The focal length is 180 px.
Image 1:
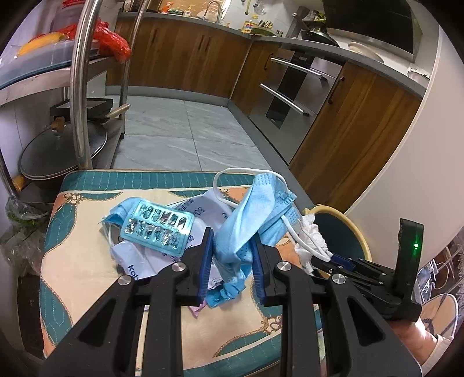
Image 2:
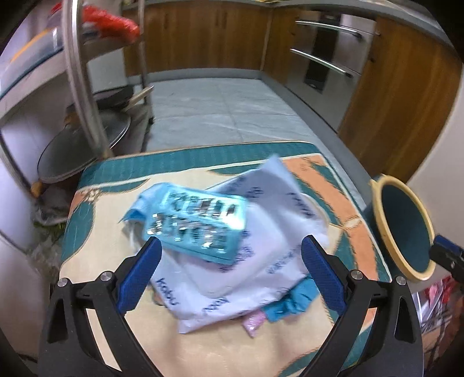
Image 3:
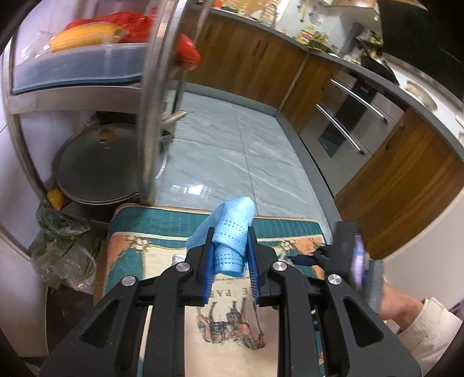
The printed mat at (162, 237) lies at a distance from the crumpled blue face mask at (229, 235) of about 24.3 centimetres.
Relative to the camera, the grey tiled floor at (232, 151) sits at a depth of 97.9 centimetres.
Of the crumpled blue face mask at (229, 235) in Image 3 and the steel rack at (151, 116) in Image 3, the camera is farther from the steel rack.
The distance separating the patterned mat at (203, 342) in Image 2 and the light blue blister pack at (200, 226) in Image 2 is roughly 13.0 centimetres.
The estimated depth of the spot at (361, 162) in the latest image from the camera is 68.3 centimetres.
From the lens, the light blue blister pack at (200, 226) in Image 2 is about 16.2 centimetres away.
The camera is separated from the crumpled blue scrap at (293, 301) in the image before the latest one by 14.8 centimetres.
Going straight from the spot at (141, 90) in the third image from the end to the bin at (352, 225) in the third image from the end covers 172.6 centimetres.
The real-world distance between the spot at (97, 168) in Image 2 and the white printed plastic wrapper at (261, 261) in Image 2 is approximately 31.4 centimetres.
